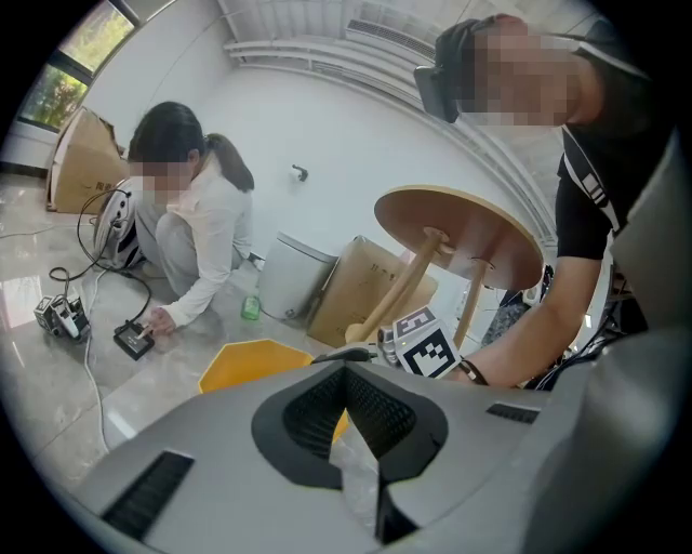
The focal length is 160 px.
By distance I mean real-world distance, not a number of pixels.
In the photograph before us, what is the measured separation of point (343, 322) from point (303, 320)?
27.8 cm

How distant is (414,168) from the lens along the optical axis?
1467 millimetres

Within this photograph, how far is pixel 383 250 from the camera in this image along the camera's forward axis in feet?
2.715

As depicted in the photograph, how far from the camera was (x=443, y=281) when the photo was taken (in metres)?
1.685

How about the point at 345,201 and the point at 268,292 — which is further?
the point at 345,201

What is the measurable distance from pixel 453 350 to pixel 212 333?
0.783 m

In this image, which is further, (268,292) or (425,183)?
(425,183)

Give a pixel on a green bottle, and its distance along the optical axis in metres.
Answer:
[251, 306], 0.813 metres

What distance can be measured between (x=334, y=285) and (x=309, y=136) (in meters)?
1.618

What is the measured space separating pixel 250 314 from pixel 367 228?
1.263 meters

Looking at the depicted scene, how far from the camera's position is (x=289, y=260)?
30.31 inches

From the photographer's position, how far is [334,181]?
4.815ft

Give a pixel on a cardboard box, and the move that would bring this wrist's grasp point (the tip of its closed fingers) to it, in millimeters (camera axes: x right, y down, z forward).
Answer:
(362, 287), offset (92, -3, 751)

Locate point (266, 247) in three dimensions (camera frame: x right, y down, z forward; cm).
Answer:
(-78.4, -31.1, 154.4)

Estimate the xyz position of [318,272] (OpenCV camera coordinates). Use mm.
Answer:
(-140, -31, 881)

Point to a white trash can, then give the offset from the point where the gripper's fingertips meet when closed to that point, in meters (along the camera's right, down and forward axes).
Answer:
[287, 276], offset (-0.296, -0.060, 0.689)

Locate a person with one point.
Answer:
[200, 238]

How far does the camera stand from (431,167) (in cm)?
146.7

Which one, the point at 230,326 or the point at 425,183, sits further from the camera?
the point at 425,183

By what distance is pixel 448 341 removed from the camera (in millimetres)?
168

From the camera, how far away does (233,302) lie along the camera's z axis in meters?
0.814
